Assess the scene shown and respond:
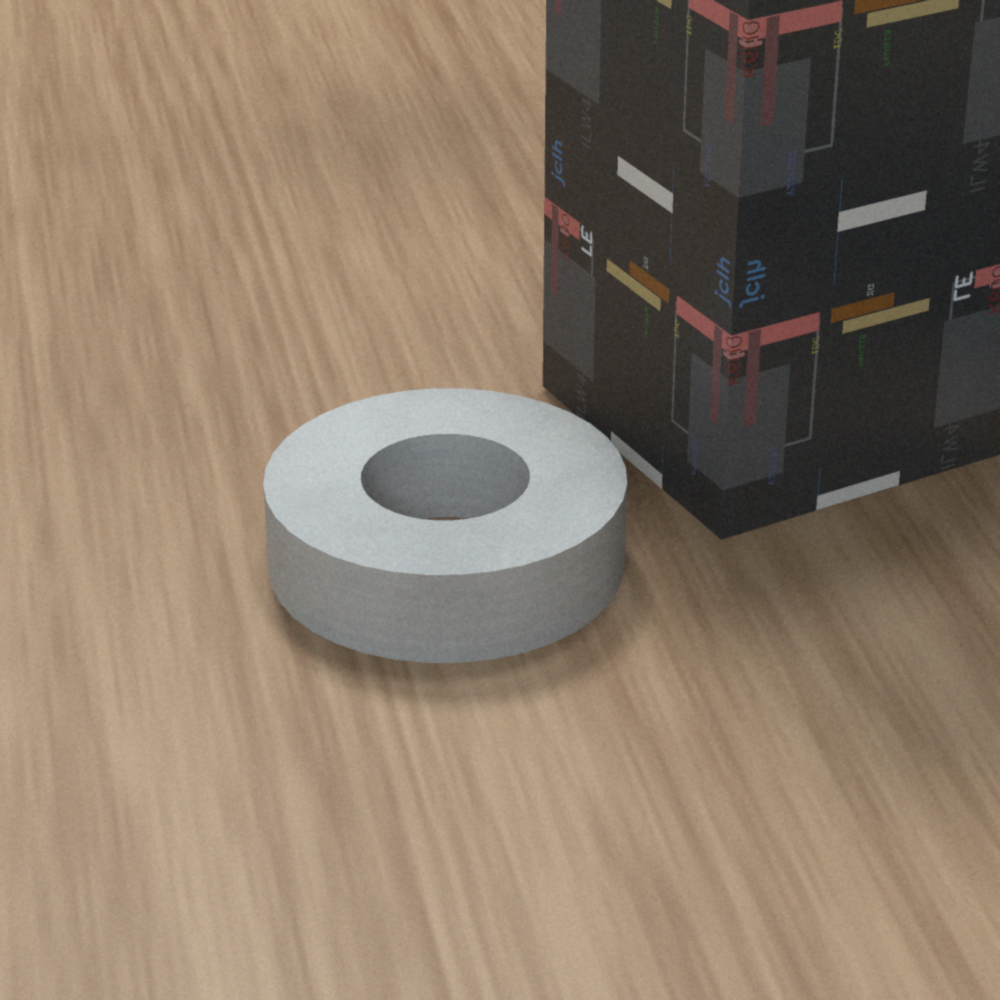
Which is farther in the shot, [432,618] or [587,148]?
[587,148]

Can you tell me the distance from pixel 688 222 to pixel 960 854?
131 millimetres

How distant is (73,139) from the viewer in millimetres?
659

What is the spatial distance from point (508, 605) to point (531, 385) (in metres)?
0.10

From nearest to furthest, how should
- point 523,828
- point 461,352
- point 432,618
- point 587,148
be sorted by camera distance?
point 523,828, point 432,618, point 587,148, point 461,352

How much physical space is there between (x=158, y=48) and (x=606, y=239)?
10.06 inches

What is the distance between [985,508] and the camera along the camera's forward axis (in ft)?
1.65

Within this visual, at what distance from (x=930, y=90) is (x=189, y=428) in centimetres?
17.0

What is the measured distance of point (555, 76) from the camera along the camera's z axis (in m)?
0.50

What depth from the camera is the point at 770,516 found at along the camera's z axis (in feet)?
1.62

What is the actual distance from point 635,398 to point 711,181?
0.06 metres

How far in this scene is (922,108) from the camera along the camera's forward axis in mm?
464

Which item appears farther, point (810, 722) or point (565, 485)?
point (565, 485)

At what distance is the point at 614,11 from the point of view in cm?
47.5

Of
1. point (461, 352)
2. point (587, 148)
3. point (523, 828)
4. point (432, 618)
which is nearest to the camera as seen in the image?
point (523, 828)

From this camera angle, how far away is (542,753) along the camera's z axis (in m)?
0.43

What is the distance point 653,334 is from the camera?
494 mm

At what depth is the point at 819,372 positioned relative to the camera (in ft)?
1.58

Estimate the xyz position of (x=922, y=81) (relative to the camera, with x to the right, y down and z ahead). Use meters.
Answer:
(0.077, -0.077, 0.461)

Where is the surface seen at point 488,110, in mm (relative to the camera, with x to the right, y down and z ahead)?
(-3, -104, 676)

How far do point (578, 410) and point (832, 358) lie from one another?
0.07m

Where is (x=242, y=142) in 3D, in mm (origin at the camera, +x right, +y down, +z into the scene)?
(-67, -93, 658)
